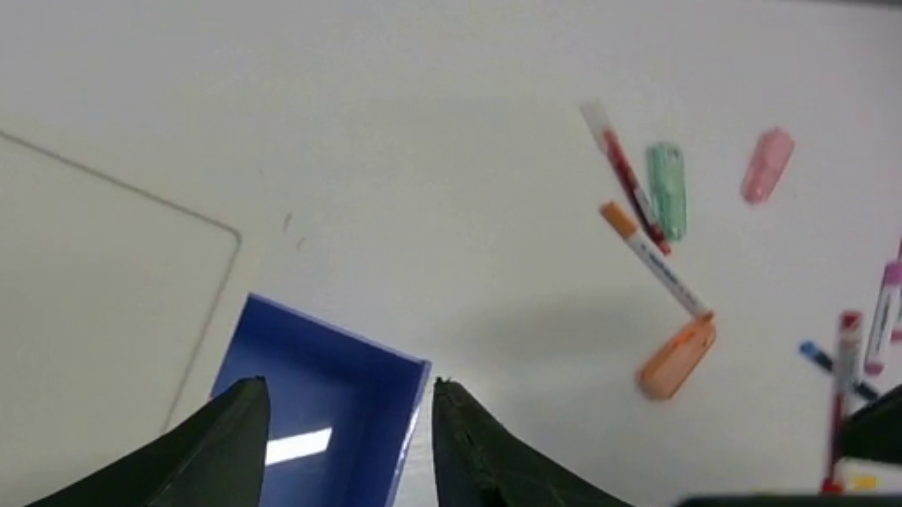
(1) Distance, please: fingertips to the blue container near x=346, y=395.
Solution: 285 mm
